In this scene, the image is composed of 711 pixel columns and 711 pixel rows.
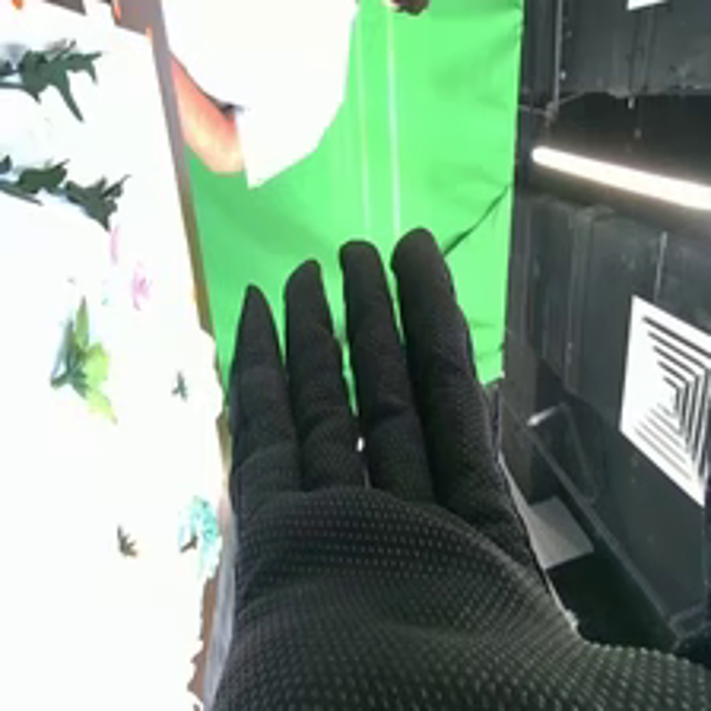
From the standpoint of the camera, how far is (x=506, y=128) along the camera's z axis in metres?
1.352

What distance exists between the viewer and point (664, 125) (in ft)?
5.830

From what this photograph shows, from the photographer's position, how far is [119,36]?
0.929ft

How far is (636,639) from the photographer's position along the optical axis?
2.575 m

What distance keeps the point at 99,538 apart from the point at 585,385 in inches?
102.50

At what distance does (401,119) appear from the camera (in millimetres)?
1226

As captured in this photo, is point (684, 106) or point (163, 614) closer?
point (163, 614)

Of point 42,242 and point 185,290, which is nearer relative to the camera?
point 42,242

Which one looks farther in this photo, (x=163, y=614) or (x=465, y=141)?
(x=465, y=141)

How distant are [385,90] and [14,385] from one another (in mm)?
1179

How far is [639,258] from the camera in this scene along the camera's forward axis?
6.204 ft

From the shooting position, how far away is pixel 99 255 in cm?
23.0

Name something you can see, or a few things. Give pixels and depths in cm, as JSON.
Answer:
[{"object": "teal flower", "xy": [201, 534], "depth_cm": 31.6}, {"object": "small yellow-green sprig", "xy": [84, 366], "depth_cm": 18.5}]

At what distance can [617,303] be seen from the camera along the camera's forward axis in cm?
201.7

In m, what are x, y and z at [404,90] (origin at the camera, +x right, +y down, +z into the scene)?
(0.155, -0.502, 1.215)

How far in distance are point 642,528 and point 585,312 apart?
0.854 metres

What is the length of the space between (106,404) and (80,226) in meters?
0.067

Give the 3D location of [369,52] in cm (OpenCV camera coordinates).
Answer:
(3.5, -55.4, 117.2)
